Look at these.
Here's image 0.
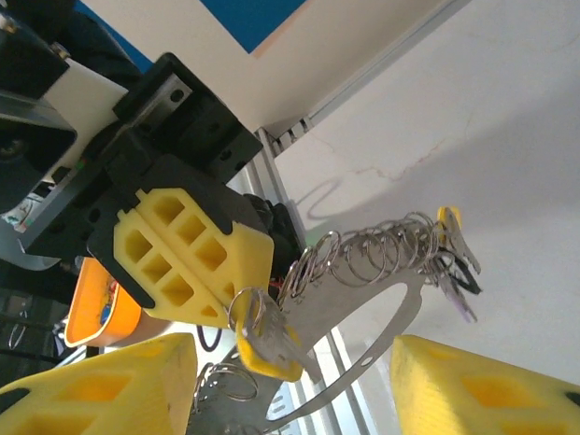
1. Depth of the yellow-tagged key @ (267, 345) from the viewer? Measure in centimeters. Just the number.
13.8
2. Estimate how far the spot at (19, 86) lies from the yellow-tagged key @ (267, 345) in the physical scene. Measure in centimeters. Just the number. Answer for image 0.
11.5
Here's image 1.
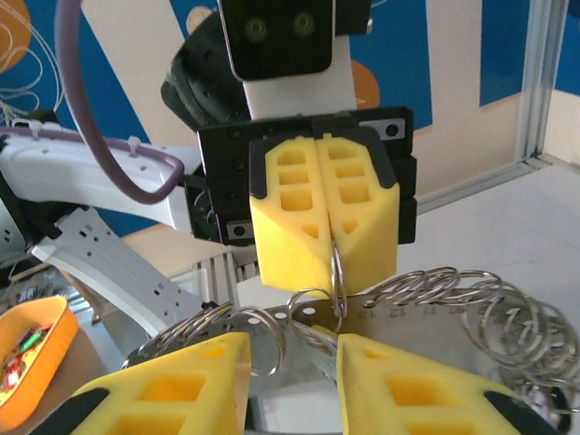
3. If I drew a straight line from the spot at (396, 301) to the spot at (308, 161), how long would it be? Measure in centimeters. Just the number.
5.7
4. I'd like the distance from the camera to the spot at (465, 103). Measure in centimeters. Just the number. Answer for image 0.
47.5
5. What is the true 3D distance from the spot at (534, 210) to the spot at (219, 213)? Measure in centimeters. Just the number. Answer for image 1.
69.0
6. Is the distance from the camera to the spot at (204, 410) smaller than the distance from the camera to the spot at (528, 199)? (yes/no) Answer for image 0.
yes
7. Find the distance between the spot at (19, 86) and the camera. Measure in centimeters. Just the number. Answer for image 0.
10.2
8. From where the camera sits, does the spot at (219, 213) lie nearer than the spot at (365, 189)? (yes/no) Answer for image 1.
no
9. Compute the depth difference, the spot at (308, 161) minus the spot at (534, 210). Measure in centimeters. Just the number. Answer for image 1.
-53.8
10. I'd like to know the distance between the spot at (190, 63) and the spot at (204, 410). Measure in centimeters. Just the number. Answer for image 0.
56.9
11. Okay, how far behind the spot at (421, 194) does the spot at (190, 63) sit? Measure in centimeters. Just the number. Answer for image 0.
15.0
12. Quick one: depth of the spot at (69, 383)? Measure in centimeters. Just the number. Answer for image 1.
62.9
